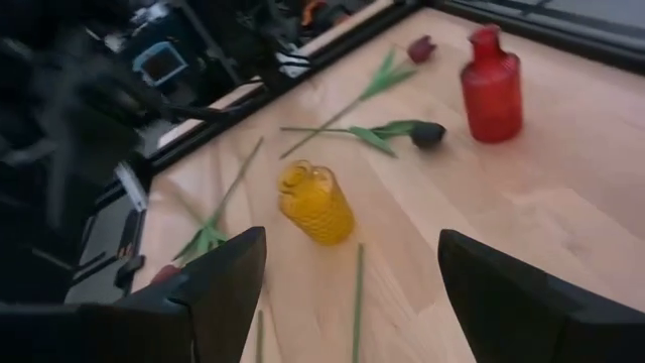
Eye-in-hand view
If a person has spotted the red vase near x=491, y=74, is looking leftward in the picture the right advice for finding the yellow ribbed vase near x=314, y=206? yes
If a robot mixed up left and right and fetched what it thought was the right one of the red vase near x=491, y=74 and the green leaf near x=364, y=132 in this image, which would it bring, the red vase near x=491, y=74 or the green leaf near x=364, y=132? the green leaf
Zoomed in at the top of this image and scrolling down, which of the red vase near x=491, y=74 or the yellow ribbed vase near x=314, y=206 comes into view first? the red vase
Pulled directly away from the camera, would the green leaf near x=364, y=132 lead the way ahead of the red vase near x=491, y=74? yes
